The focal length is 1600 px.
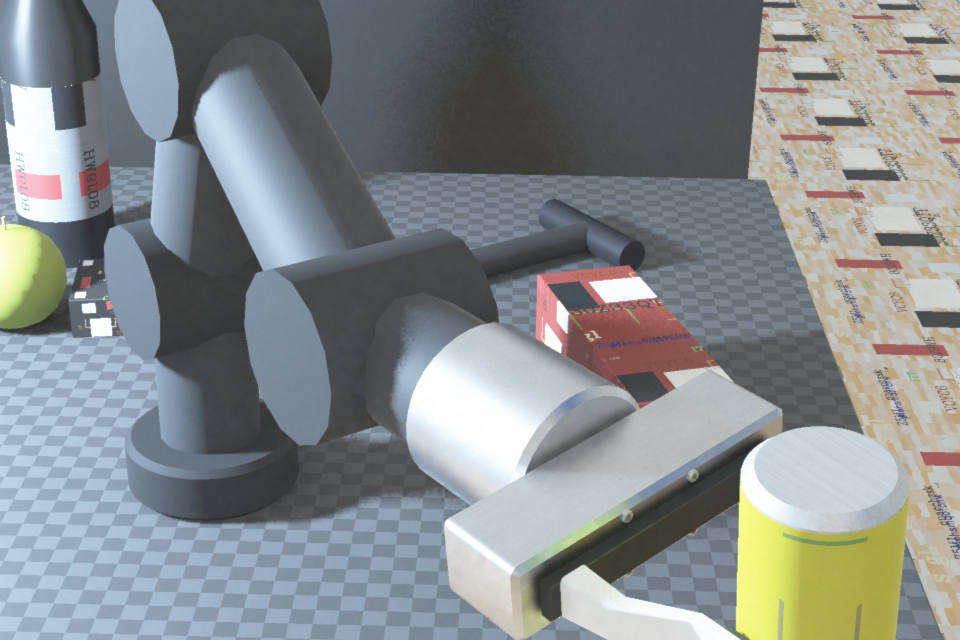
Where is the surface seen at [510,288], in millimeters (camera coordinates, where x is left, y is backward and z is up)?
(-24, -1261, 25)

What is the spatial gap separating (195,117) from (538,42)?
86.6 cm

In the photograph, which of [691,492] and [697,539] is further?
[697,539]

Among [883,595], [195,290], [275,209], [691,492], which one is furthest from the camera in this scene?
[195,290]

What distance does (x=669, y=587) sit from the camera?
89.7cm

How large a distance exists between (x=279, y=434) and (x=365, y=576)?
12.0 cm

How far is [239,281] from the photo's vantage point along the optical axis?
2.983 ft

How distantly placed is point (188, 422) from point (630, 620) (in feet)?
1.504

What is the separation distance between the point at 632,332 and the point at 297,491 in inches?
9.27

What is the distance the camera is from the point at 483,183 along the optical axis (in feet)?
4.824

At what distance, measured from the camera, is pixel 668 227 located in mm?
1379

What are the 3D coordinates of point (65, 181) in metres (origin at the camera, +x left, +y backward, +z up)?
(0.325, -1.256, 0.108)

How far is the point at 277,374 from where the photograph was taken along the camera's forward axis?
708 mm

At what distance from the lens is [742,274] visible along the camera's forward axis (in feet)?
4.234

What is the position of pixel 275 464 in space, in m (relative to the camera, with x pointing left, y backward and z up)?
(0.122, -0.958, -0.086)

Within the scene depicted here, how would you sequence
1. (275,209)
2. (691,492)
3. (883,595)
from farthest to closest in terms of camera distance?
(275,209) > (691,492) > (883,595)

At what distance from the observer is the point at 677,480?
1.947 feet

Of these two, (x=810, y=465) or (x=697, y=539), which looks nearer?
(x=810, y=465)

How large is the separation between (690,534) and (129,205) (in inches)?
35.77

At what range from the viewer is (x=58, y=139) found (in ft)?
4.068

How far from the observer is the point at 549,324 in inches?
43.11

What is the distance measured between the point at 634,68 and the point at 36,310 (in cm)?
71.4
